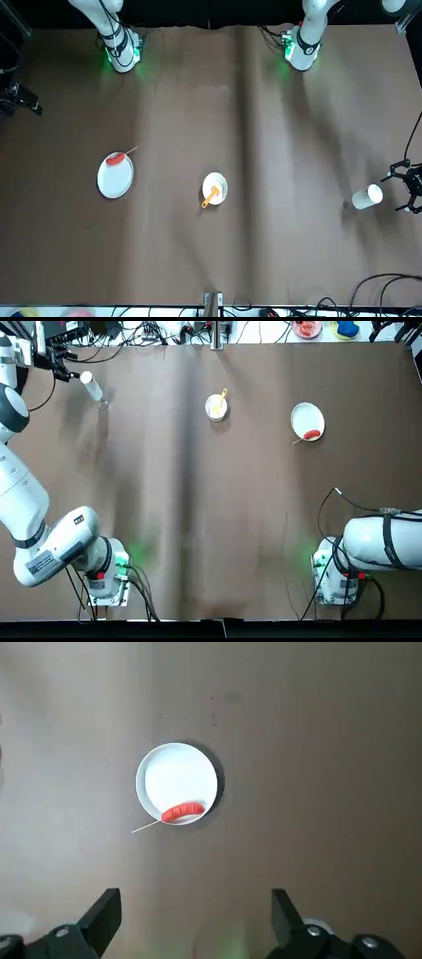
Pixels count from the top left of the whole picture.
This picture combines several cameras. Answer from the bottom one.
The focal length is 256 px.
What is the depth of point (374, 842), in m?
0.590
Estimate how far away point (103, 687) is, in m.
0.567
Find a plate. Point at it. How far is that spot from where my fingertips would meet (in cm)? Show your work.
Where the fingertips would meet: at (198, 891), depth ~ 15.6 cm
Plate: at (176, 776), depth ~ 58.8 cm
Forward = object depth - fingertip depth = 58.8 - 15.6 = 43.2 cm
Right of the fingertips ~ -7.3 cm
Down from the fingertips ~ -11.1 cm
Total distance = sqrt(forward**2 + right**2 + down**2) = sqrt(43.2**2 + (-7.3)**2 + (-11.1)**2) = 45.2 cm
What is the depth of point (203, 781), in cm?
58.4
